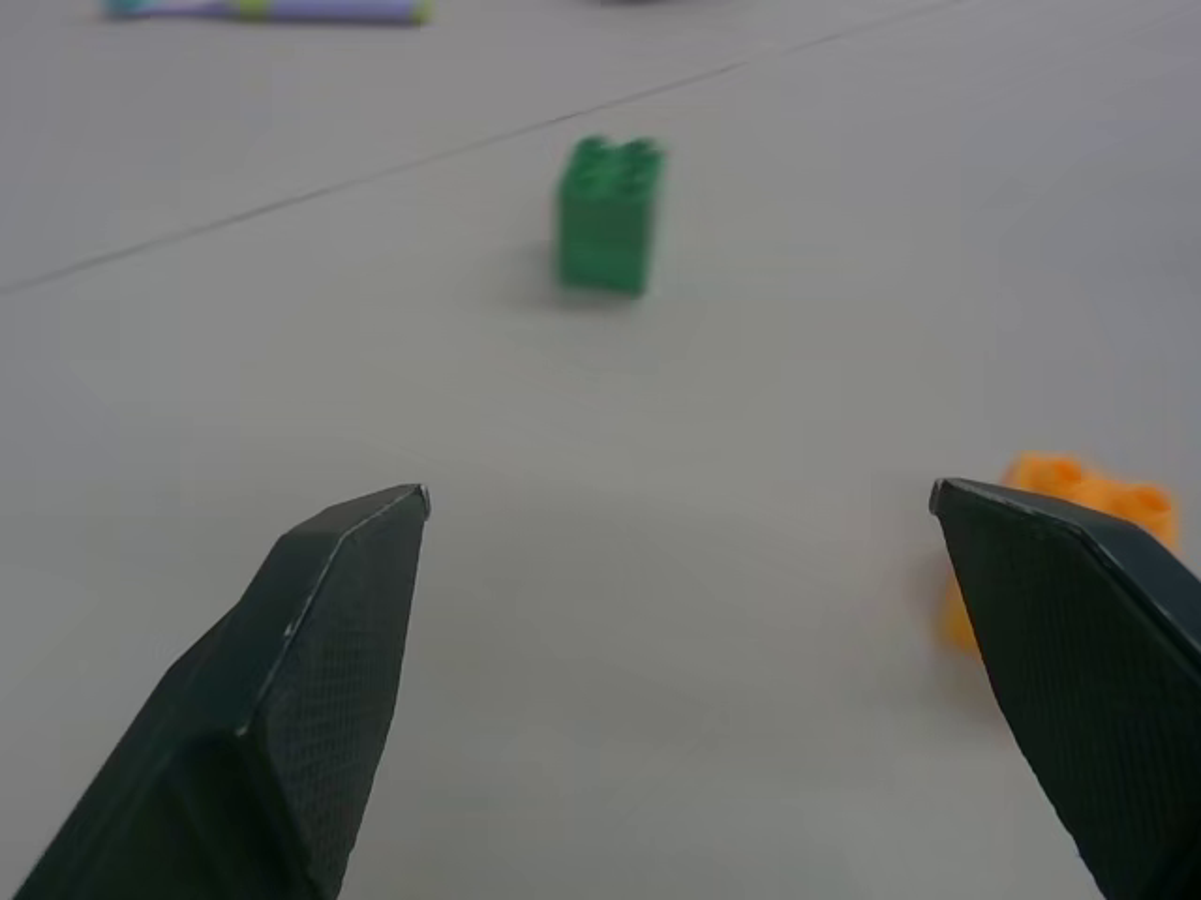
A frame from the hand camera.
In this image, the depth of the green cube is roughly 228 mm.
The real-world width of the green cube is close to 30 mm.
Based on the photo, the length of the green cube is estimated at 45 mm.
